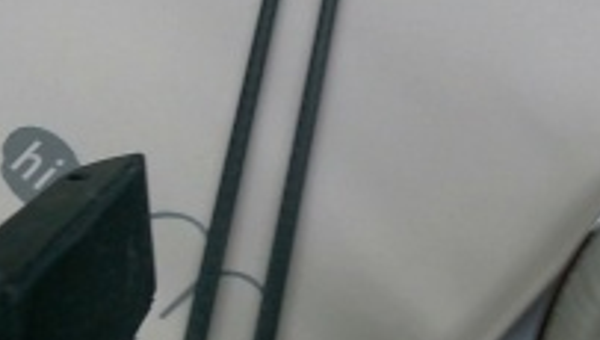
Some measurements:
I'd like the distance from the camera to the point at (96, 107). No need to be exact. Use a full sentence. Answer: The point at (96, 107) has a depth from the camera of 19cm.
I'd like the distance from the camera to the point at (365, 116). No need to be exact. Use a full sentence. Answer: The point at (365, 116) has a depth from the camera of 18cm.
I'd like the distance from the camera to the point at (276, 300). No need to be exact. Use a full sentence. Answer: The point at (276, 300) has a depth from the camera of 17cm.
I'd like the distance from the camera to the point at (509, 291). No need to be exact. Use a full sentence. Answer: The point at (509, 291) has a depth from the camera of 17cm.
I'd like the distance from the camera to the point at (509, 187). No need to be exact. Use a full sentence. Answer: The point at (509, 187) has a depth from the camera of 18cm.
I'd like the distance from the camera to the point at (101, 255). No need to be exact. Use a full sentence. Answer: The point at (101, 255) has a depth from the camera of 8cm.
